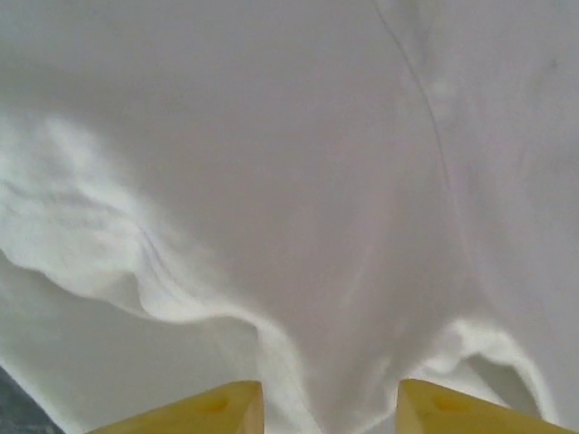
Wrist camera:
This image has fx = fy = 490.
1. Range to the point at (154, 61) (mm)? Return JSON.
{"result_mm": 170}
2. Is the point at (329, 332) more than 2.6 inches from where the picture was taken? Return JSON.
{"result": true}
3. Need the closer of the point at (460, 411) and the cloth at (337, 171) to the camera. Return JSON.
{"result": "point at (460, 411)"}
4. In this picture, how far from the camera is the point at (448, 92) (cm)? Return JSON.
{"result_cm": 18.3}
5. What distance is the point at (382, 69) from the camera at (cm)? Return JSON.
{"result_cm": 18.0}
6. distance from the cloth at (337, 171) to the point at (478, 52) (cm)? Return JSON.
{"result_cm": 7.6}
